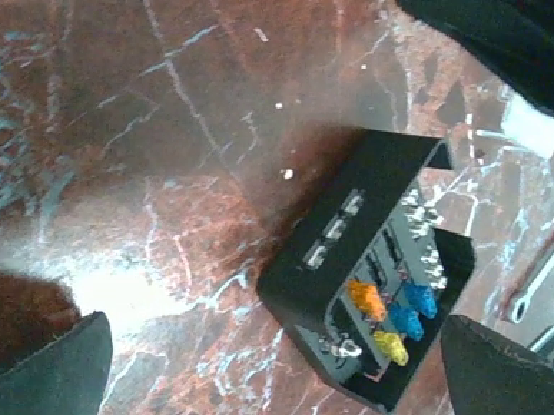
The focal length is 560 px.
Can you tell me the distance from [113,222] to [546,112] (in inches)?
5.85

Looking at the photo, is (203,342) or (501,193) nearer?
(203,342)

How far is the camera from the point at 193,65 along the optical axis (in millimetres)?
161

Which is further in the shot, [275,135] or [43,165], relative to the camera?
[275,135]

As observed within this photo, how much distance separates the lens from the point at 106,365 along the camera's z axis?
5.68 inches

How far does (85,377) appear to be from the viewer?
12.9 centimetres

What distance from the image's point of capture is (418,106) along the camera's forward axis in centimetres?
25.5

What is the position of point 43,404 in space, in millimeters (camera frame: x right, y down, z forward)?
(-45, 38, 106)

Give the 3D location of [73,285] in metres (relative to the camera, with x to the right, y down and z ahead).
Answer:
(-0.054, 0.021, 0.146)

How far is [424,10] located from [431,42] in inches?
1.24

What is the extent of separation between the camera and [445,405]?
0.363 m

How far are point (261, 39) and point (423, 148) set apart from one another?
0.073 m

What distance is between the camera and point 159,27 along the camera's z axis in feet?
0.493

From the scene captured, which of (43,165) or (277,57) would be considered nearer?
(43,165)

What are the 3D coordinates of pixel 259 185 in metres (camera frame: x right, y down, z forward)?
(-0.006, -0.007, 0.190)

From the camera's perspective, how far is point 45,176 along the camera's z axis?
0.135 m

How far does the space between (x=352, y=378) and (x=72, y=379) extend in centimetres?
14.6

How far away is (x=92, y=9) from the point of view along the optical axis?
136mm

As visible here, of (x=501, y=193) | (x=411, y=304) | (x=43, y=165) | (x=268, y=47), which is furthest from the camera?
(x=501, y=193)

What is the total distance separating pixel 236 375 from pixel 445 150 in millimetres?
115

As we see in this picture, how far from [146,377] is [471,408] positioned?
97 millimetres

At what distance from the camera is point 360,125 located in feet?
0.737

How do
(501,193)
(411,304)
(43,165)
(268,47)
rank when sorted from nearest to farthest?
(43,165)
(268,47)
(411,304)
(501,193)
